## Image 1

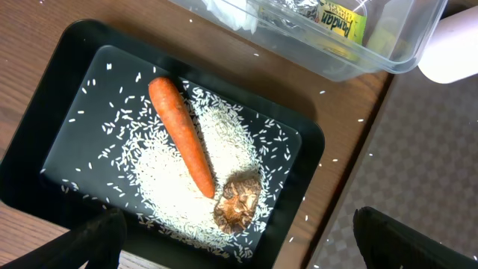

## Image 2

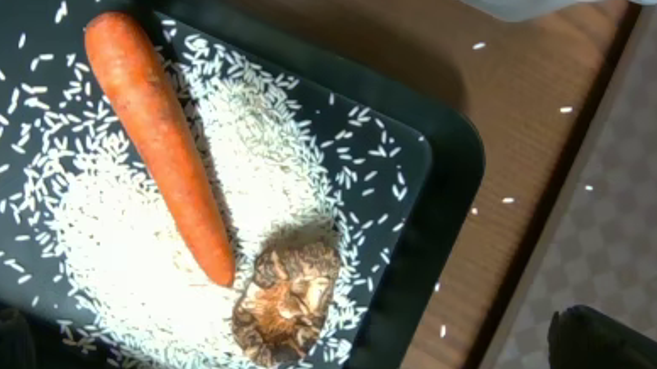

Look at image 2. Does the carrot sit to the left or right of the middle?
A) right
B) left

B

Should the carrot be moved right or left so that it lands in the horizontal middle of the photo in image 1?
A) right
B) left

A

